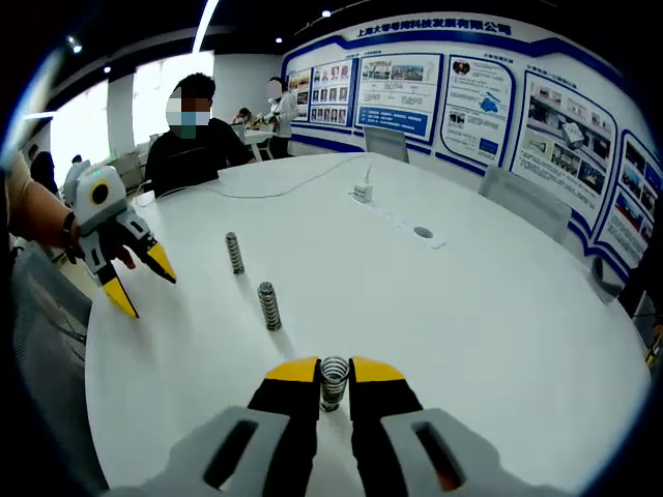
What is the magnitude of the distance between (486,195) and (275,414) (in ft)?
3.208

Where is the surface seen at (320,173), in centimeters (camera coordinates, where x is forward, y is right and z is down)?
(66.2, -4.7, -26.4)

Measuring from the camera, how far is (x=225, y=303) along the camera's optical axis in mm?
224

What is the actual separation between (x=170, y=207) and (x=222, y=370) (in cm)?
47.2

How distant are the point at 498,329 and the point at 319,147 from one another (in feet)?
11.957

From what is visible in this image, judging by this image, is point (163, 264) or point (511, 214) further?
point (511, 214)

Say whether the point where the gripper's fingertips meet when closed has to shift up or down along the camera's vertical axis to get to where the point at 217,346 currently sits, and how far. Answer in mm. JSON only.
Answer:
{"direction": "down", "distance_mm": 27}

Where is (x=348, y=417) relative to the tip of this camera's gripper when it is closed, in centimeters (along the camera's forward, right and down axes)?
(1.5, 0.7, 6.8)

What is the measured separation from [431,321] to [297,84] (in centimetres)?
442.8

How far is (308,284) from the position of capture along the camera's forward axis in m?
0.264

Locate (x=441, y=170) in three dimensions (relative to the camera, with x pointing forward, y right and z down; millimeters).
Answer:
(1863, 1055, -850)

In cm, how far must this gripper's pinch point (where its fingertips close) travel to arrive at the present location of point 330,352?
7.3

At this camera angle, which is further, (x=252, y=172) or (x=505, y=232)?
(x=252, y=172)

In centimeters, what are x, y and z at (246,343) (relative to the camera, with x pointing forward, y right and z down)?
(18.9, -8.7, 8.5)

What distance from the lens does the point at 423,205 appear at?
517mm

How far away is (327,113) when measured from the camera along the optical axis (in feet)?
9.297

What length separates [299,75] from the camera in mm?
2956

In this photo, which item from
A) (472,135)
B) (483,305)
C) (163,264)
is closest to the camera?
(163,264)

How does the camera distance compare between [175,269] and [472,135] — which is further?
[472,135]

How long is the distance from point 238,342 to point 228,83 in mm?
4727

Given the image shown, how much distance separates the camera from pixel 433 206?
0.523 metres

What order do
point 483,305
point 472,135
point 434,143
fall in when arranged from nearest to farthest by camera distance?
point 483,305 < point 472,135 < point 434,143

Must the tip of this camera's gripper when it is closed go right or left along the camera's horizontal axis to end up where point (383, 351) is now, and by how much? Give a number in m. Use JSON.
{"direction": "right", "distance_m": 0.043}

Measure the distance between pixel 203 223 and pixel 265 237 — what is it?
0.153 metres

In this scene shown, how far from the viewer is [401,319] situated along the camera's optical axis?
9.01 inches

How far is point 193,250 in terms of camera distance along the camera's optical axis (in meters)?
0.299

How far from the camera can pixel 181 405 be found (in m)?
0.121
